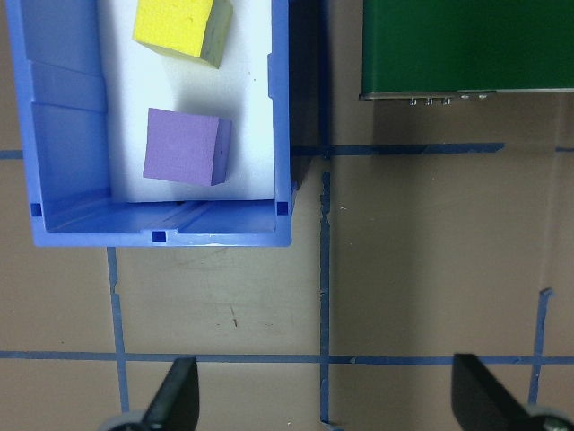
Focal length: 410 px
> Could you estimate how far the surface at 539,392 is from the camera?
I'd say 47.1 cm.
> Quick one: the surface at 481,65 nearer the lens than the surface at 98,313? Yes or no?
yes
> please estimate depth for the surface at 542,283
Close to 44.7 cm.
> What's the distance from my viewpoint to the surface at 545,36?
33.9 cm or so.
